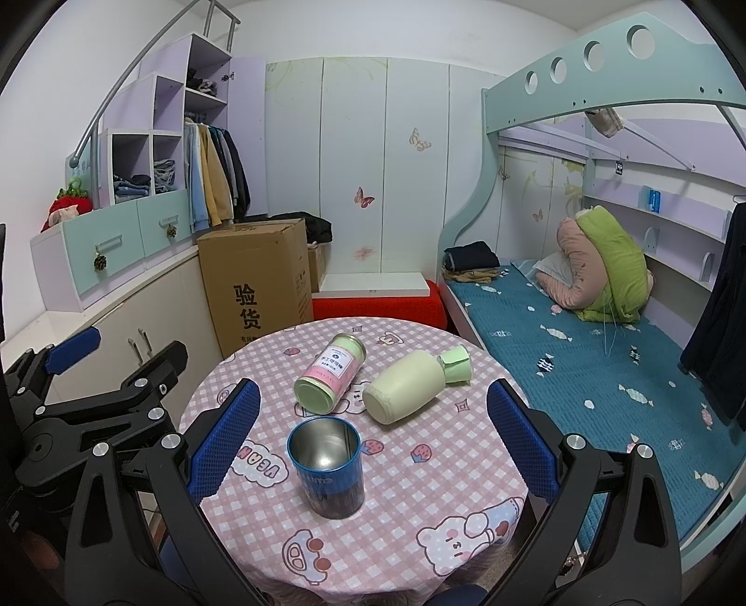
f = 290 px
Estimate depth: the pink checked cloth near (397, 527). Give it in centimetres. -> 24
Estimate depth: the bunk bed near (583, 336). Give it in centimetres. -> 109
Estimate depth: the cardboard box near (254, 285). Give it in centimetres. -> 120
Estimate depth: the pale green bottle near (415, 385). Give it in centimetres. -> 39
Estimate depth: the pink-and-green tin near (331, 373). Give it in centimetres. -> 41
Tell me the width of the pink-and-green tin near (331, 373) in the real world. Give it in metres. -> 0.07
